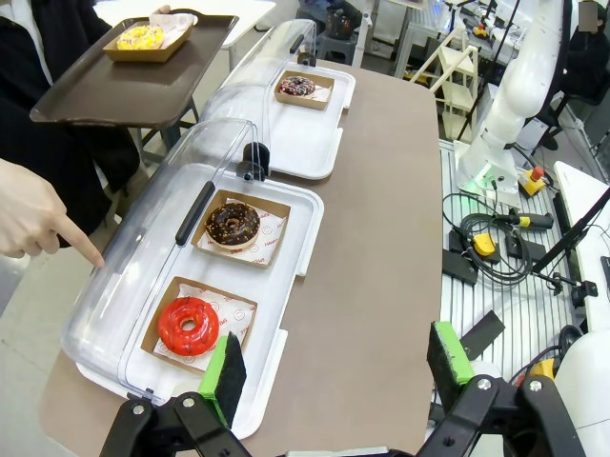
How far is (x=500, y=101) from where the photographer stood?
2.604 feet

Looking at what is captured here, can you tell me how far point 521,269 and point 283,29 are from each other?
880 mm

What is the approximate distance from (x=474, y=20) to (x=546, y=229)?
1.977 m

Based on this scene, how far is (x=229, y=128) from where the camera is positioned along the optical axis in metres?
0.523

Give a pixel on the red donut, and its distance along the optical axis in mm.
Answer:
(186,326), 487 mm

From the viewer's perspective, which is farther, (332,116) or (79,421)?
(332,116)

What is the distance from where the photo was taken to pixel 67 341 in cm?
33.6

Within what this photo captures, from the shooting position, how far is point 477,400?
8.8 cm

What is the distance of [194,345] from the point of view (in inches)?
17.93

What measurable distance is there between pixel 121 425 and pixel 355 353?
464 mm

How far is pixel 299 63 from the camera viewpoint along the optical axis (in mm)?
931

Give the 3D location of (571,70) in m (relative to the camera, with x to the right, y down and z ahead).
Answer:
(1.868, -1.125, 1.689)

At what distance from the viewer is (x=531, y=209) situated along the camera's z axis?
938 millimetres

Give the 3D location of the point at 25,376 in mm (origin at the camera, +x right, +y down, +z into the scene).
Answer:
(-1275, 663, 1104)

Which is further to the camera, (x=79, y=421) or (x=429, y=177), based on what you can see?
(x=429, y=177)

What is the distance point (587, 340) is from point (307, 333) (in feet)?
1.383

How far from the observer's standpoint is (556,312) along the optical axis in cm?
75.2

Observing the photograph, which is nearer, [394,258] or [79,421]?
[79,421]
